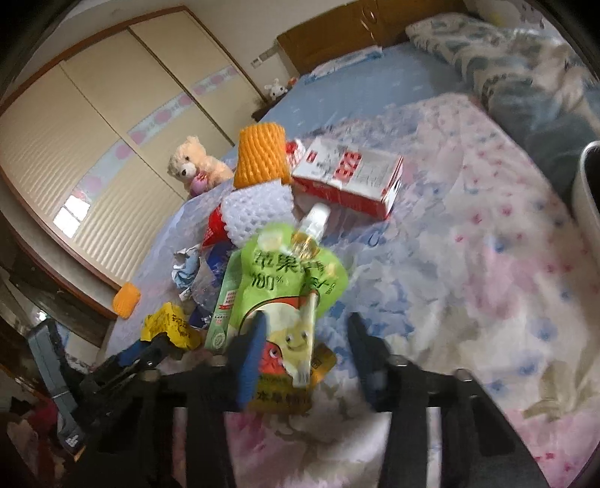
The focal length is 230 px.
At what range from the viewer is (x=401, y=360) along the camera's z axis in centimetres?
7.5

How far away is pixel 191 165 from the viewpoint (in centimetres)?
53.1

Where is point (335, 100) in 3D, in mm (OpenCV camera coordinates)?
(121, -631, 767)

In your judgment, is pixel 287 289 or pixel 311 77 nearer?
pixel 287 289

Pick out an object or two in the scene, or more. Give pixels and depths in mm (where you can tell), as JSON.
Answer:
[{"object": "white spout", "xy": [317, 220]}, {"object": "white foam net", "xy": [259, 210]}, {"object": "red-and-white carton", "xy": [349, 175], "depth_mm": 171}, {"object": "green juice pouch", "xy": [285, 289], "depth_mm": 135}, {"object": "flowered bedspread", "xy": [488, 263], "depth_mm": 108}, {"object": "orange foam net", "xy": [261, 156]}]

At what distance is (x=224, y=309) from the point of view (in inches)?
5.68

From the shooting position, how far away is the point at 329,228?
0.21m

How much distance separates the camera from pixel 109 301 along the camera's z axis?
1.23 m

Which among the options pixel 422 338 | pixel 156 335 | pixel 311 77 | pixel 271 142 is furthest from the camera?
pixel 311 77

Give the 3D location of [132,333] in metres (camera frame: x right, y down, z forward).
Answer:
(-0.336, 0.147, 0.340)

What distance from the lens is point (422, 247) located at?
142 millimetres

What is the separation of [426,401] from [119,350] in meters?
0.54

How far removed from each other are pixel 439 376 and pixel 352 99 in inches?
33.99

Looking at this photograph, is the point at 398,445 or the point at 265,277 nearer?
the point at 398,445

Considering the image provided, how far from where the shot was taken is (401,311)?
0.415 ft

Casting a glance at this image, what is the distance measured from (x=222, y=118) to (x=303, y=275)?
2164mm

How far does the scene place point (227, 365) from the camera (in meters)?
0.08

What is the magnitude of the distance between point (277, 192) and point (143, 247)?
146.3 centimetres
